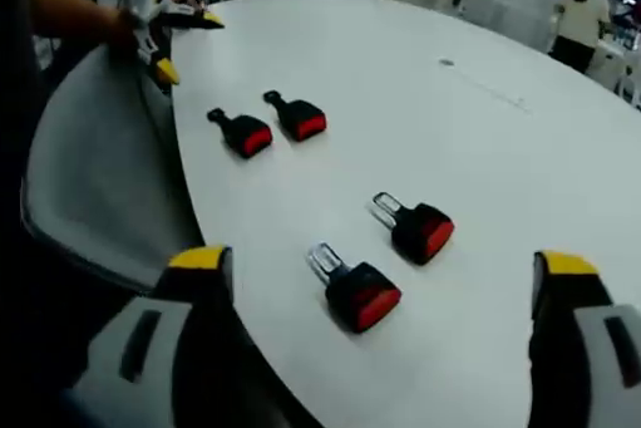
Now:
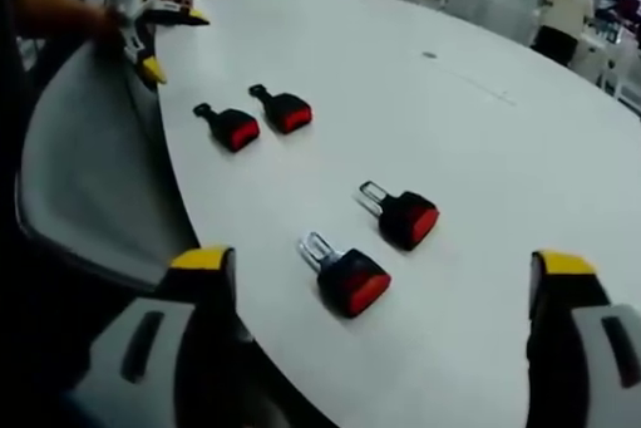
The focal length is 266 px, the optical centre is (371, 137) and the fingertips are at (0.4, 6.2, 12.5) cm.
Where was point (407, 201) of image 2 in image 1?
[421, 213]
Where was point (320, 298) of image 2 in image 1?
[328, 311]
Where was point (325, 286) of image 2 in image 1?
[333, 300]
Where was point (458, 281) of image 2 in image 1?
[470, 296]
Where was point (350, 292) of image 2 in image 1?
[359, 307]
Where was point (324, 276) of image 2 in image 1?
[333, 289]
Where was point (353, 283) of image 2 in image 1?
[362, 297]
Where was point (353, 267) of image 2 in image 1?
[362, 281]
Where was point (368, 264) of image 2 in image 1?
[378, 278]
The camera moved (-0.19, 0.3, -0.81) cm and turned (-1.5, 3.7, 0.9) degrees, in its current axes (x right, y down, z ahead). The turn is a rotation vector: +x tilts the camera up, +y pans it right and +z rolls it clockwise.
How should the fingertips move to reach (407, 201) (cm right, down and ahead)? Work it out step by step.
Same point in image 1: (421, 213)
Lens distortion: small
Without the rotation = (421, 213) rotated by (1.5, -3.7, -0.9) degrees = (404, 204)
Disparity in x = 404 - 407 = -3 px, too small to triangulate
Depth by eye: about 25.7 cm
Right of the camera: about 3.5 cm
Down from the camera: about 6.4 cm
Offset = (right, down, depth) - fingertips = (3.5, 6.4, 25.7) - (0.4, 6.2, 12.5) = (3.1, 0.2, 13.2) cm
If I closed now, would that point be between the fingertips? no
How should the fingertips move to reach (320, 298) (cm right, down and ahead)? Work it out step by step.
Same point in image 1: (328, 311)
Lens distortion: too large to triangulate
Depth by eye: about 19.9 cm
Right of the camera: about -4.5 cm
Down from the camera: about 14.1 cm
Offset = (right, down, depth) - fingertips = (-4.5, 14.1, 19.9) - (0.4, 6.2, 12.5) = (-4.9, 7.9, 7.4) cm
If I closed now, would that point be between the fingertips? no
